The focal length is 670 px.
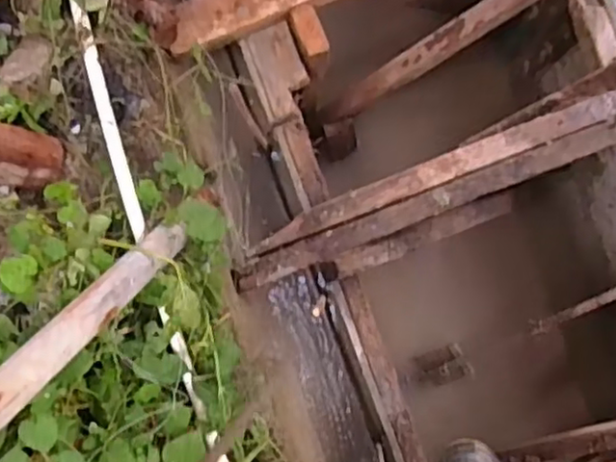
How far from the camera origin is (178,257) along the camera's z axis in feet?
3.223

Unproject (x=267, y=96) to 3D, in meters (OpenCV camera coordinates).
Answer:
(-0.073, -0.231, 1.222)

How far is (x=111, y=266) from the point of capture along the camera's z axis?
88.4 centimetres

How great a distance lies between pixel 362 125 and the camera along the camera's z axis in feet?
5.452

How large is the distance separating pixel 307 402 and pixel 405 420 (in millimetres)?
207

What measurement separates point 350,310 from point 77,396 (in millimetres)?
498

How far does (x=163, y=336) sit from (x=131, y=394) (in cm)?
9.2

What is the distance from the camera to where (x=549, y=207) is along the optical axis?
1.612 meters

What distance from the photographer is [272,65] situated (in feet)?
3.989

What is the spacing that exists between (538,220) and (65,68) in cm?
112.5

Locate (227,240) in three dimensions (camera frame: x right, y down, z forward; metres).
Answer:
(-0.146, 0.022, 1.224)

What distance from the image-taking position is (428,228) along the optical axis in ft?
4.134

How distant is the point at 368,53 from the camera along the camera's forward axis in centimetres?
165.1

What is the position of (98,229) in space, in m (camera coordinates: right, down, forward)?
(-0.301, 0.002, 0.966)

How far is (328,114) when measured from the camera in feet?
5.019

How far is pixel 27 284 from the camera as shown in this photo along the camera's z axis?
83.6 cm

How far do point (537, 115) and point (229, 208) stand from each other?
22.76 inches
